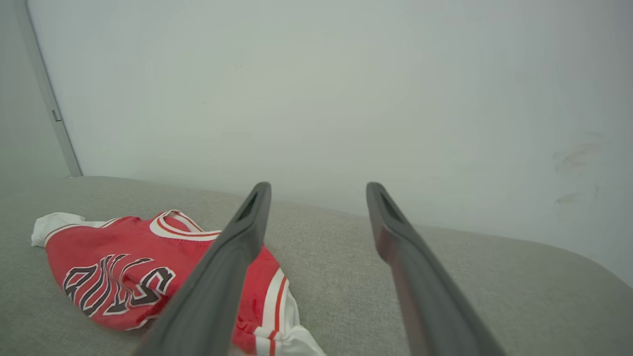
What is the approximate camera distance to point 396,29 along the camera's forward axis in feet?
1.524

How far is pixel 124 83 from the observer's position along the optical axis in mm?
643

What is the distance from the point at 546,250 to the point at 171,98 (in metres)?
0.859

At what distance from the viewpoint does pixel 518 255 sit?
35.3cm

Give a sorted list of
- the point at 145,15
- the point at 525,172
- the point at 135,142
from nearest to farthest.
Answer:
the point at 525,172 → the point at 145,15 → the point at 135,142

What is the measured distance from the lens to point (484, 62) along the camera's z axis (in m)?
0.453

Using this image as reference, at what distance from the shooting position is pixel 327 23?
0.486 m

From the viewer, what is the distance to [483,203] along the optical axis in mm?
543

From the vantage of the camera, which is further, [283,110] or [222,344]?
[283,110]

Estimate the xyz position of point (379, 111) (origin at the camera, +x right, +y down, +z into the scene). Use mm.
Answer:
(138, -140, 525)

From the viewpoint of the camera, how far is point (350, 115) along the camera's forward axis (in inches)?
21.29

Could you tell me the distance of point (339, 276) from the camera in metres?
0.287

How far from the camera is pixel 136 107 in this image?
0.662m

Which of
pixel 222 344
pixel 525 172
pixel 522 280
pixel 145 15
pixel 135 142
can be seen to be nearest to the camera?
pixel 222 344

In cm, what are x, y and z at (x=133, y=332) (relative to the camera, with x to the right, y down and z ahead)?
(-16.7, 14.4, 21.3)

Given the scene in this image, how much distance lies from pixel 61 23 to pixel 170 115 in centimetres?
40.4

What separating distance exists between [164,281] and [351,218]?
0.304 metres

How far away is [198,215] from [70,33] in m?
0.701

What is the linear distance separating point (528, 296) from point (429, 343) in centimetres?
33.4

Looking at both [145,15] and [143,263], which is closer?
[143,263]

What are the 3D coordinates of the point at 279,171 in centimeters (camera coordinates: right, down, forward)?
(-9.4, -1.1, 62.9)

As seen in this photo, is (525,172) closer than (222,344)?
No

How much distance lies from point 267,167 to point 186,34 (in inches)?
14.56
